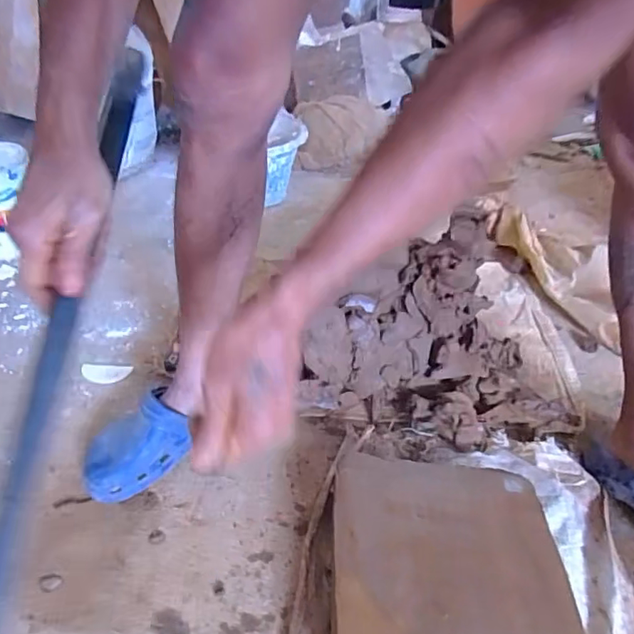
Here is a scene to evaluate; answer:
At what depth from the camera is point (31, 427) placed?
0.372 meters

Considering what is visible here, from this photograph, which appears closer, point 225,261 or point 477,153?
point 477,153

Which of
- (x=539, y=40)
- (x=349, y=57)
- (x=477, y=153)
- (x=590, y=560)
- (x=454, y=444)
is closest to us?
(x=539, y=40)

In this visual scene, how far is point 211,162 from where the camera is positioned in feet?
1.755

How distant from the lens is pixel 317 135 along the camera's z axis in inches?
56.91

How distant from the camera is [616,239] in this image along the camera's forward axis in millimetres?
628

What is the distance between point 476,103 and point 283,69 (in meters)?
0.239

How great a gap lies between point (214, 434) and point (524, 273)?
917mm

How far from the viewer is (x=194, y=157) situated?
53.4 cm

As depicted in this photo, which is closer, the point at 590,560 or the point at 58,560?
the point at 58,560

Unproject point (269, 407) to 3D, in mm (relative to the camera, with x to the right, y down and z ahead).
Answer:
(-34, 63, 341)

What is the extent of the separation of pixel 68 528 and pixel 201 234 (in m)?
0.412

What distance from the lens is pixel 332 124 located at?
4.805 feet

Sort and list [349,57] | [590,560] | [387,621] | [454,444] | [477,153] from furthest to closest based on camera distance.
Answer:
1. [349,57]
2. [454,444]
3. [590,560]
4. [387,621]
5. [477,153]

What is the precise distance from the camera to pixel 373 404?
31.26 inches

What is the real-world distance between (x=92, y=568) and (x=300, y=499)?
284 mm

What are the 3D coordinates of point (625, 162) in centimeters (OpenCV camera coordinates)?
(29.1, -14.0, 56.4)

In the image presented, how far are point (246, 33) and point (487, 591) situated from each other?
1.908ft

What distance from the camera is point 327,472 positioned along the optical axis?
2.288 feet

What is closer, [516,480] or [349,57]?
[516,480]

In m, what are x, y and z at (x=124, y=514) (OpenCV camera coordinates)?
(-0.261, 0.267, 0.627)

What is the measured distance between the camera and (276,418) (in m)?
0.346

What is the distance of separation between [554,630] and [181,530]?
437 mm
